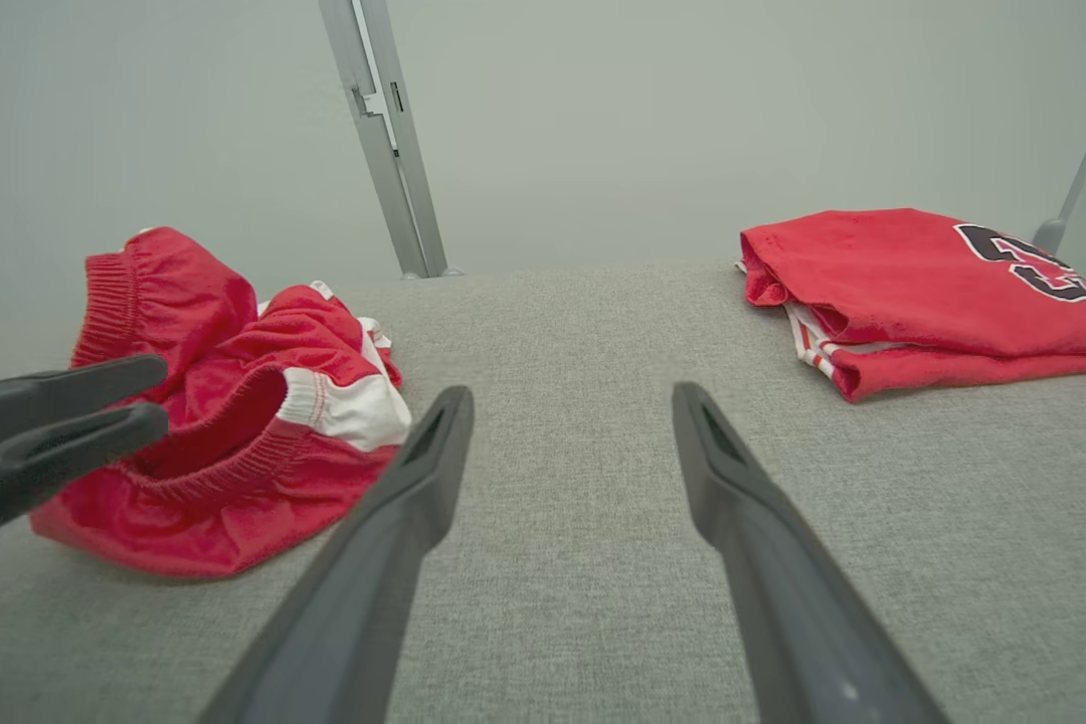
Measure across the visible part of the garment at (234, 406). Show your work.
True size ≈ 12.5 cm
Endpoints: (197, 576), (256, 306)
Apparent size = √((256 − 197)² + (576 − 306)²) = 276 px
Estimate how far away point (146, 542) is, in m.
0.203
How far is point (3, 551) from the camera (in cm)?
22.3
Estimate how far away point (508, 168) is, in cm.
69.7
